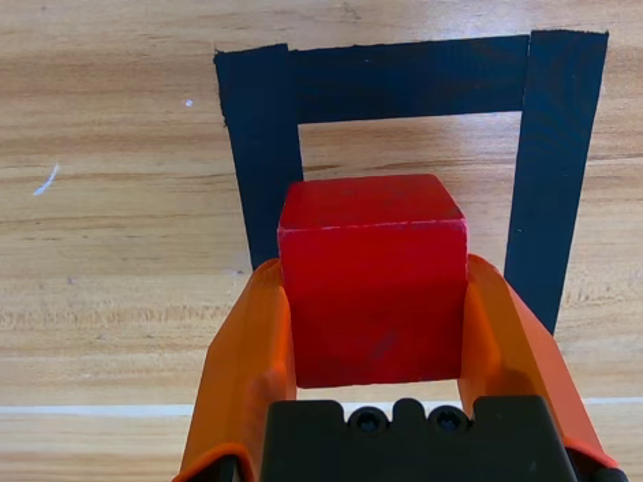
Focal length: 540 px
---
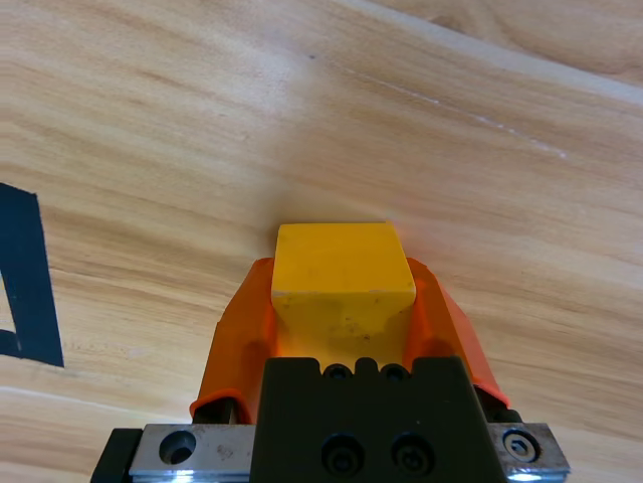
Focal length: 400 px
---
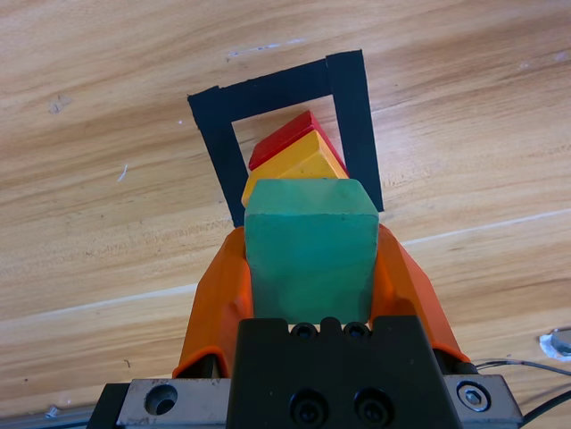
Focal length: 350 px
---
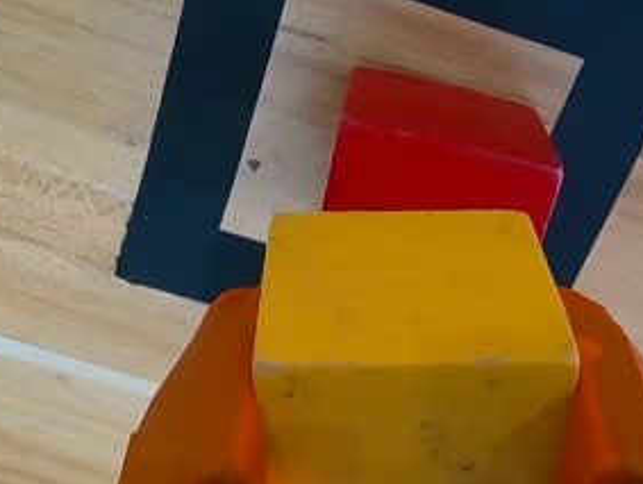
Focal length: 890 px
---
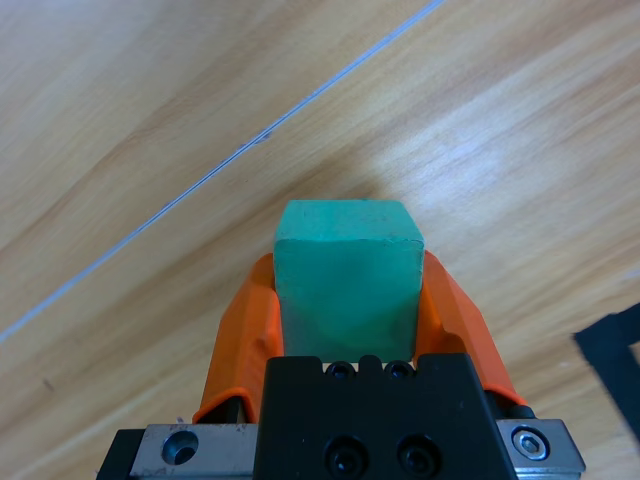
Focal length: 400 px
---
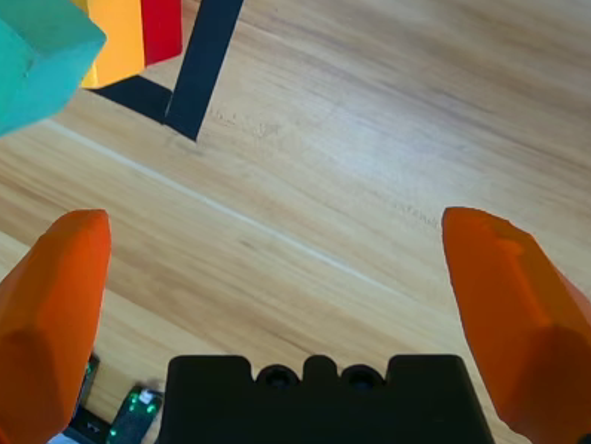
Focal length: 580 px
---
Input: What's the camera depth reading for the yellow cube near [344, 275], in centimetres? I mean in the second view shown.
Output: 11.7 cm
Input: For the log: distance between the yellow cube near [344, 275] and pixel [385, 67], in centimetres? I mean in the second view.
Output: 6.0 cm
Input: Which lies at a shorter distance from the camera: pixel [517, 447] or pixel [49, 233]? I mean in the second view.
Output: Pixel [517, 447]
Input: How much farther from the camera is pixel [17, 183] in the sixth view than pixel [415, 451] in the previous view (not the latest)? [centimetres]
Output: 28.1 cm
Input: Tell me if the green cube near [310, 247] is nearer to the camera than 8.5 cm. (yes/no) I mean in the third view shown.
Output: No
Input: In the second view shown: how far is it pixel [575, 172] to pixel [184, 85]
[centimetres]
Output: 12.5 cm
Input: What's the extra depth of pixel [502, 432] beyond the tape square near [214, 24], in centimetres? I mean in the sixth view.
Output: 5.0 cm
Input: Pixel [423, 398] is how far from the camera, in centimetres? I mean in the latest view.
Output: 7.8 cm
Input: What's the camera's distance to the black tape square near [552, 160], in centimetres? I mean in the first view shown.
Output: 15.2 cm
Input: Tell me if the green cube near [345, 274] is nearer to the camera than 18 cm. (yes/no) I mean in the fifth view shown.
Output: Yes
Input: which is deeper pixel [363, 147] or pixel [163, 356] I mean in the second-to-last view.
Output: Pixel [163, 356]
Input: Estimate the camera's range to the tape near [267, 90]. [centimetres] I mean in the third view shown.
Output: 20.3 cm
